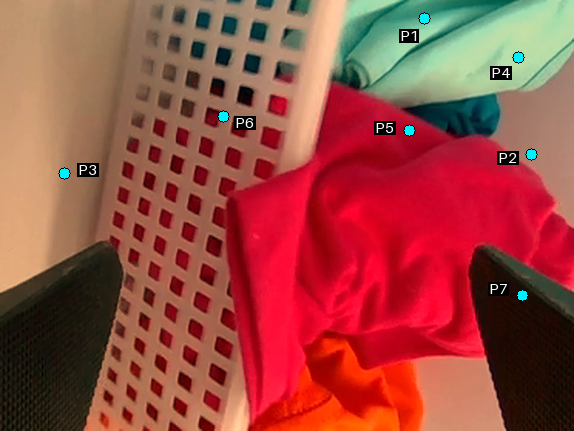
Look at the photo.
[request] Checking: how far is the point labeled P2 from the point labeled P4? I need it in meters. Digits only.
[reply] 0.117
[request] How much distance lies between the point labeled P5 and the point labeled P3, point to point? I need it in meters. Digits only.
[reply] 0.141
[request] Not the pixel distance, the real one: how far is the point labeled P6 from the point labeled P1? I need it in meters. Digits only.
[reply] 0.112
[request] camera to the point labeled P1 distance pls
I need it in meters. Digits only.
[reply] 0.257
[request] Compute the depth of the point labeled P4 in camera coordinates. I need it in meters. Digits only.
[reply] 0.289
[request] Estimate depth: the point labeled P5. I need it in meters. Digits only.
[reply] 0.249
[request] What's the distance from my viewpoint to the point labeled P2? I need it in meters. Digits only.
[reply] 0.390
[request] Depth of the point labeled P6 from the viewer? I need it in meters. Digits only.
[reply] 0.202
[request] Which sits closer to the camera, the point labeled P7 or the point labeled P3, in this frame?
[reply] point labeled P7
